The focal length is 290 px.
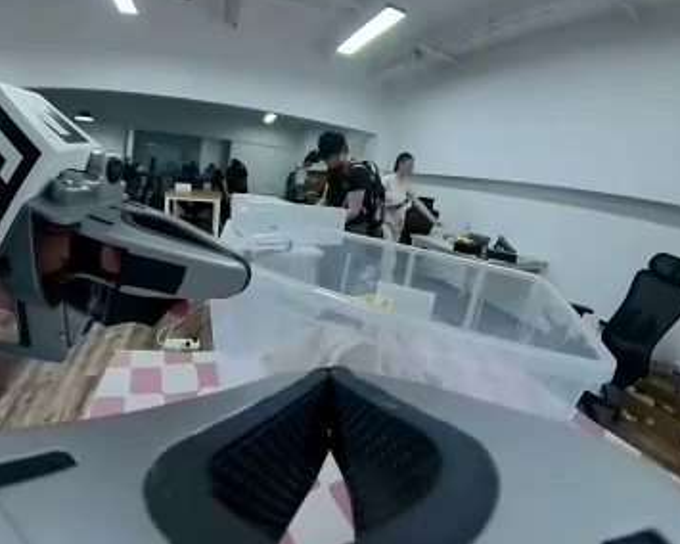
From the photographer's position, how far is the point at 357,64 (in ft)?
13.17

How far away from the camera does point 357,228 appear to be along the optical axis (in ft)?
6.39

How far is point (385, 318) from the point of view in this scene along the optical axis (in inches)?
12.94

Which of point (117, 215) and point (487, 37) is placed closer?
point (117, 215)

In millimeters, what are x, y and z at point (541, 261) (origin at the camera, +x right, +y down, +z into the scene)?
(1938, -53, 2485)

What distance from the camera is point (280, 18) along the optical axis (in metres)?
3.05

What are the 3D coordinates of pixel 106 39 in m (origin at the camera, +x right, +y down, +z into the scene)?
(-3.338, -3.158, 2.572)

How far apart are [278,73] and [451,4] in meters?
2.64

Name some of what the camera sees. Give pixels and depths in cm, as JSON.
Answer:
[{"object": "basket", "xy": [449, 309], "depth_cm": 69.2}]

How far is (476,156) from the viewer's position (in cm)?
308.0

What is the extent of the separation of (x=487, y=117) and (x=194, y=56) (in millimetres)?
4073

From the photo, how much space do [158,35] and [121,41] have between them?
549 mm

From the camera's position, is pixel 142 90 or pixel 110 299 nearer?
pixel 110 299

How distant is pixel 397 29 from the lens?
2836mm

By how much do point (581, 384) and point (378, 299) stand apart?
527mm

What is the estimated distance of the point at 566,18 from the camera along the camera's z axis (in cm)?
166.5

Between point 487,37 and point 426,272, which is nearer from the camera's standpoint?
point 426,272

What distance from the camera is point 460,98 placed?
3.14 meters
